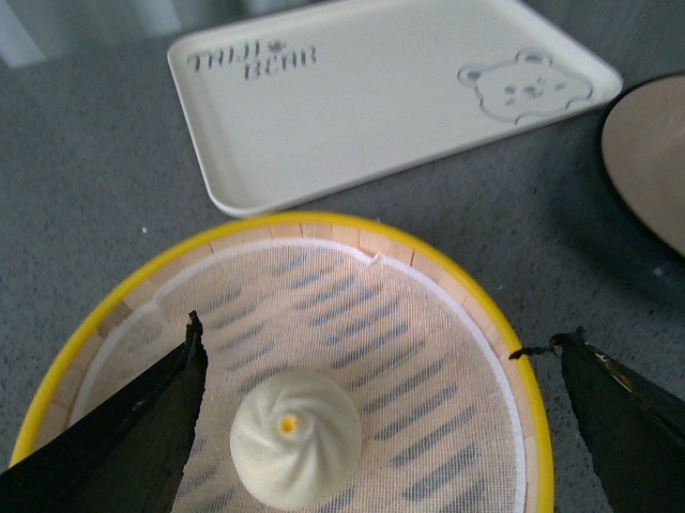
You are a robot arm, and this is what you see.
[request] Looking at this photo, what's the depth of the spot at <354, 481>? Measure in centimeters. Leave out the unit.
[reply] 19.2
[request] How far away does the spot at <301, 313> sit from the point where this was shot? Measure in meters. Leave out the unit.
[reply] 0.240
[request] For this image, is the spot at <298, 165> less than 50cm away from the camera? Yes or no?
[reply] Yes
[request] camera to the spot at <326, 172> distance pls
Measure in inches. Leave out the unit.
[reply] 13.5
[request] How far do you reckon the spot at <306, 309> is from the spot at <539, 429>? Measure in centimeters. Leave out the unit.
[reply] 12.9
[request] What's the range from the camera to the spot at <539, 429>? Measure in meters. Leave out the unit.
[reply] 0.168
